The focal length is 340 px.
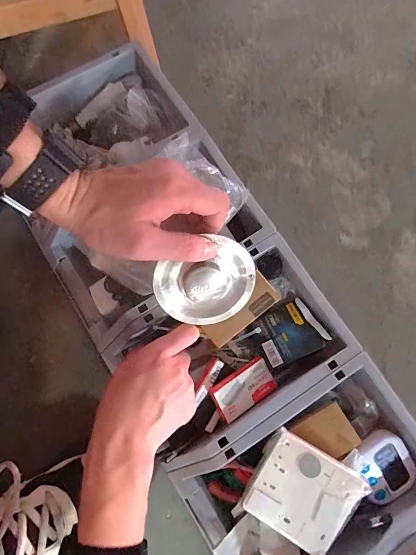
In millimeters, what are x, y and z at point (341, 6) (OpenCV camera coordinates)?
(232, -471, 600)

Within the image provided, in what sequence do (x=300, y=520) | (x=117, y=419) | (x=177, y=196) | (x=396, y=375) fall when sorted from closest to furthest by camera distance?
(x=177, y=196)
(x=117, y=419)
(x=300, y=520)
(x=396, y=375)

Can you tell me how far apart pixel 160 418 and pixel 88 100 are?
41.5 cm

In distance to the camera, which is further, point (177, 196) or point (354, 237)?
point (354, 237)

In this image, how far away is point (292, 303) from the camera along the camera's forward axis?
393 mm

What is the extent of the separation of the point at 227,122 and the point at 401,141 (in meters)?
0.28

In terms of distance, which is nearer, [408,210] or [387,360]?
[387,360]

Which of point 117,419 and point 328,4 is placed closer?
point 117,419

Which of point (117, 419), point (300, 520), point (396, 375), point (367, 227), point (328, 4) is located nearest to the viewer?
point (117, 419)

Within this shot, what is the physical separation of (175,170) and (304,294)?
22.0 centimetres

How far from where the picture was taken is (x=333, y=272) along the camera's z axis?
19.77 inches

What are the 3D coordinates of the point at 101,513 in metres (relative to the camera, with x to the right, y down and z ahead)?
(-0.081, 0.181, 0.264)

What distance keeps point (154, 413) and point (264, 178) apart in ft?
1.25

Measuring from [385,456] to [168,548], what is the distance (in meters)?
0.28

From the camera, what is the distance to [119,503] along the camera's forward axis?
0.892ft

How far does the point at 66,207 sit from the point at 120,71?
311 millimetres

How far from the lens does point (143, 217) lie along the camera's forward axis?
0.24 m

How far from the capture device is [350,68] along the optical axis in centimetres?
58.0

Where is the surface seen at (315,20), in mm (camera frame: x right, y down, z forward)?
(184, -440, 590)

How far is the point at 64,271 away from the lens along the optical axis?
0.44 m

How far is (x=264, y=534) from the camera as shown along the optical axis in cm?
38.0

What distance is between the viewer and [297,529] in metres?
0.33

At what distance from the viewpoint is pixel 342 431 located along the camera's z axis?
0.36 metres
